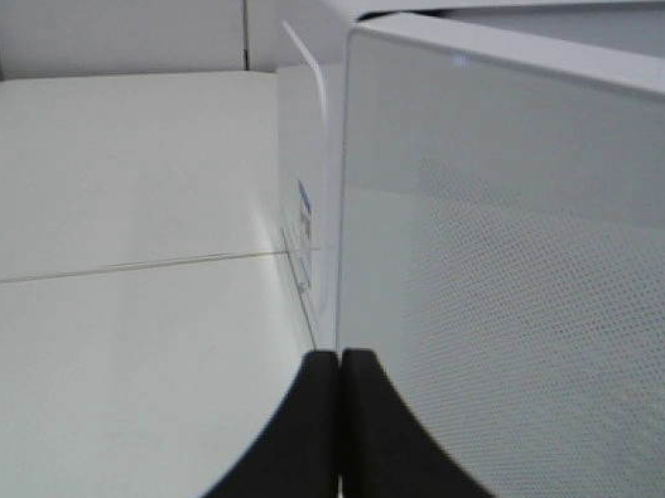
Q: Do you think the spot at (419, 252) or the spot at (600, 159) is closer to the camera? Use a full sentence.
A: Of the spot at (419, 252) and the spot at (600, 159), the camera is closer to the spot at (600, 159).
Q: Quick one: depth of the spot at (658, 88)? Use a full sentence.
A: The spot at (658, 88) is at a depth of 16.6 cm.
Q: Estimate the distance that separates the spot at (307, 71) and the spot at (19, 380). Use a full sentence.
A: Measured point to point, the spot at (307, 71) and the spot at (19, 380) are 27.7 cm apart.
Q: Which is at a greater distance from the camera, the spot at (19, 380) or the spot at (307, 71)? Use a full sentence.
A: Of the two, the spot at (19, 380) and the spot at (307, 71), the farther is the spot at (19, 380).
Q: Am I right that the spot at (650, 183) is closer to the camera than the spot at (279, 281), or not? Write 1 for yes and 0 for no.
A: 1
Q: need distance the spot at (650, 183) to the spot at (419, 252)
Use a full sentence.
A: Taking depth into account, the spot at (650, 183) and the spot at (419, 252) are 9.7 cm apart.
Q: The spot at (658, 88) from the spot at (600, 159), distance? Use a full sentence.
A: A straight line from the spot at (658, 88) to the spot at (600, 159) would be 2.5 cm long.
